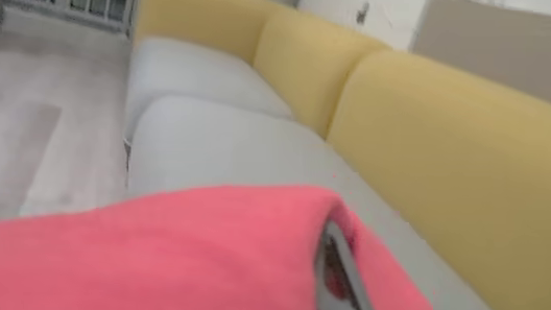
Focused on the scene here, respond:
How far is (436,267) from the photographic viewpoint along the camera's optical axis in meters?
0.947

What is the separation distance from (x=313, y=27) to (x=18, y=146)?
3.856ft

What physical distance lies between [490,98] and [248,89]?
1.018m

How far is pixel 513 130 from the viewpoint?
1.003 meters

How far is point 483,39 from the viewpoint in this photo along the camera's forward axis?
4.998 ft

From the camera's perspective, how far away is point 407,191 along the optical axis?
4.119 feet

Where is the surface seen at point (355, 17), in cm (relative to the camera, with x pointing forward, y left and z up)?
(249.2, -38.9, 66.0)

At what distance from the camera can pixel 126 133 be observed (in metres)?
1.811

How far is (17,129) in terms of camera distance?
1924 mm

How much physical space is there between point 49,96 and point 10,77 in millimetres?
271

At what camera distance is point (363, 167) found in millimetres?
1499

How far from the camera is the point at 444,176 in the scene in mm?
1141

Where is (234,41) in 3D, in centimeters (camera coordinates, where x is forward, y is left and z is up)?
(283.7, 21.6, 61.4)

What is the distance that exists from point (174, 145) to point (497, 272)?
725mm

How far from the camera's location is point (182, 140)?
1.224m

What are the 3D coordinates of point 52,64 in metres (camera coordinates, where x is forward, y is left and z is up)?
(2.926, 1.219, 0.498)
